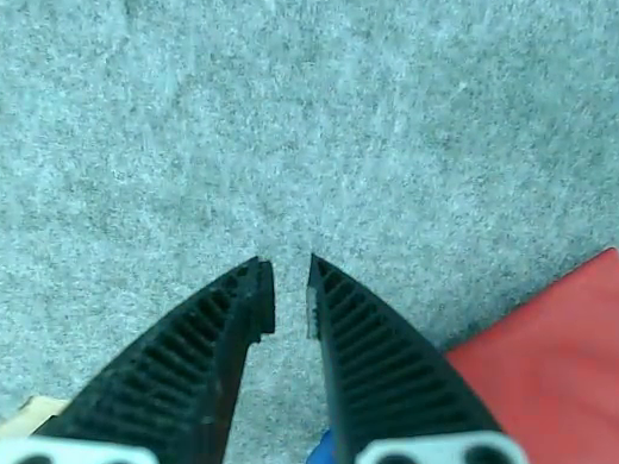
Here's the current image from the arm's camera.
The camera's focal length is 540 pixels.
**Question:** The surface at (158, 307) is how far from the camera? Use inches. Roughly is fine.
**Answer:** 9 inches

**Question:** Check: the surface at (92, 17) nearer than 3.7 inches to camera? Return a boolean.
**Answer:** false

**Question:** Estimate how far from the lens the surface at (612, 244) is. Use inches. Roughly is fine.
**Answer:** 9 inches

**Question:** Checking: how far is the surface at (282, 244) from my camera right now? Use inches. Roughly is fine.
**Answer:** 9 inches

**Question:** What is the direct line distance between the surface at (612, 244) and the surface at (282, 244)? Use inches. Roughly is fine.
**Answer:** 5 inches

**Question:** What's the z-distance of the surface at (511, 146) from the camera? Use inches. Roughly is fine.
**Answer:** 9 inches

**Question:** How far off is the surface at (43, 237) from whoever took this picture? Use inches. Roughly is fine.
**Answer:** 9 inches

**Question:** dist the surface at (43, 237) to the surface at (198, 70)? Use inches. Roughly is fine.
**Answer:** 4 inches

